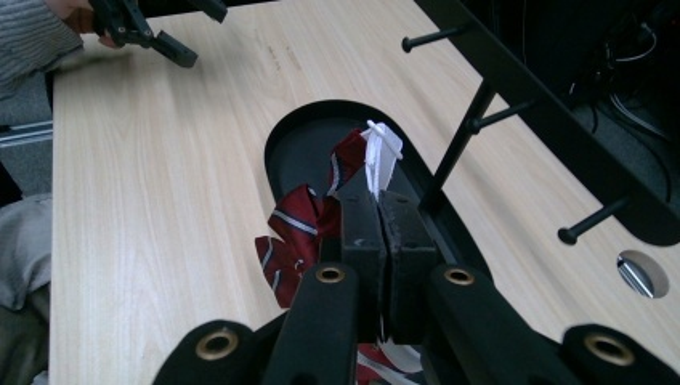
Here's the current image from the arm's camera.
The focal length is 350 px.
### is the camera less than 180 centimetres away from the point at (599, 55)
Yes.

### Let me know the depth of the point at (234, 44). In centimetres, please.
Around 48.1 centimetres.

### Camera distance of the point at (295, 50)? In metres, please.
Around 0.484 metres.

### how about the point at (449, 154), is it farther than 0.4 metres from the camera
No.

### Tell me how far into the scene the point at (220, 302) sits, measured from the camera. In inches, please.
Around 11.7 inches.

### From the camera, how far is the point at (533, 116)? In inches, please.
Around 7.5 inches.

